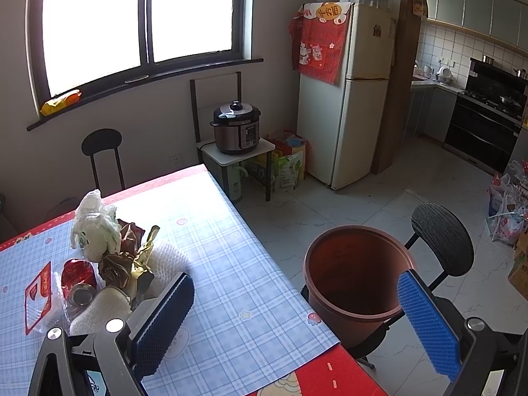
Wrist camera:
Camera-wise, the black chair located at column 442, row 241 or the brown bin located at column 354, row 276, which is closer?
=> black chair
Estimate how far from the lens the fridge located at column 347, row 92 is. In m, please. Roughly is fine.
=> 1.46
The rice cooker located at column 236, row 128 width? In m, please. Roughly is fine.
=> 0.28
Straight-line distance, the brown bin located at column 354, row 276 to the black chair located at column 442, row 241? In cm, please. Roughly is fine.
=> 26
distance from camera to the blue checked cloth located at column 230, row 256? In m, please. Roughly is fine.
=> 0.49
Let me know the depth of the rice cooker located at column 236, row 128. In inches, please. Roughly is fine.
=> 52
